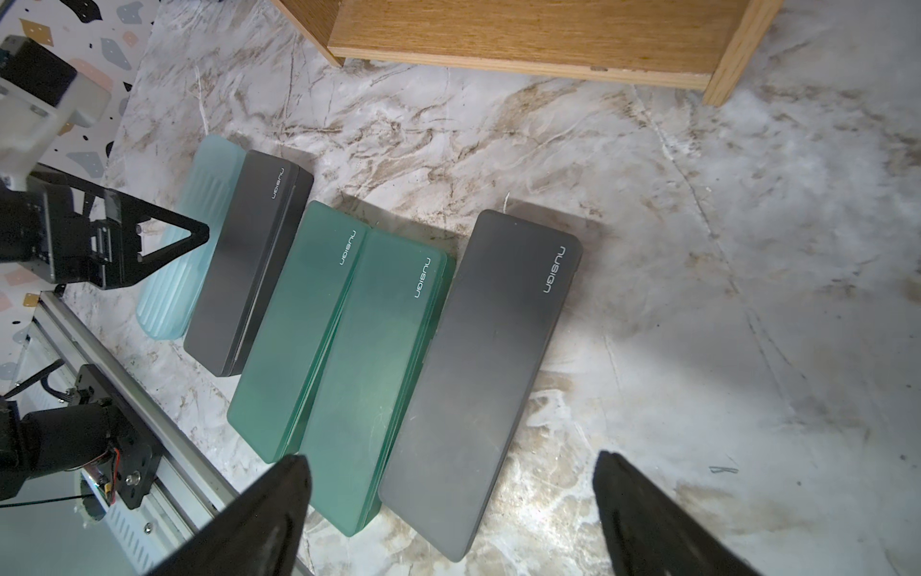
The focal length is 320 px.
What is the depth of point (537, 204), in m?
0.23
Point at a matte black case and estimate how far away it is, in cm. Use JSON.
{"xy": [273, 185], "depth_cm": 29.5}
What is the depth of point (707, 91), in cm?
18.4
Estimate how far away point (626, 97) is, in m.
0.21
